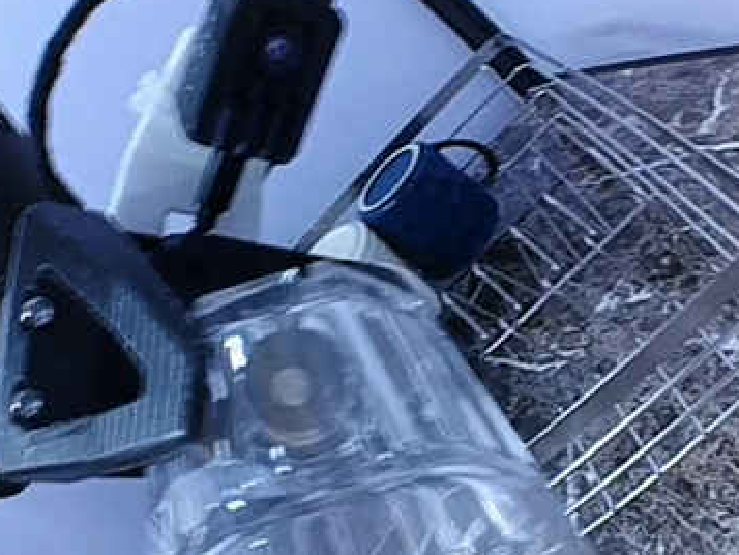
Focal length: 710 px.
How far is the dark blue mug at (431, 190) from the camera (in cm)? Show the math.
Real size ≈ 10.9 cm
Endpoints: (393, 152), (486, 244)
Apparent size = sqrt((486 - 393)^2 + (244 - 152)^2) = 131 px
Distance from the camera = focal length * real size / apparent size = 710 * 10.9 / 131 = 59.1 cm
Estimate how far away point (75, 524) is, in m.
0.663
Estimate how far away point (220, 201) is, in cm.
20.9
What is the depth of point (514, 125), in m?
0.711
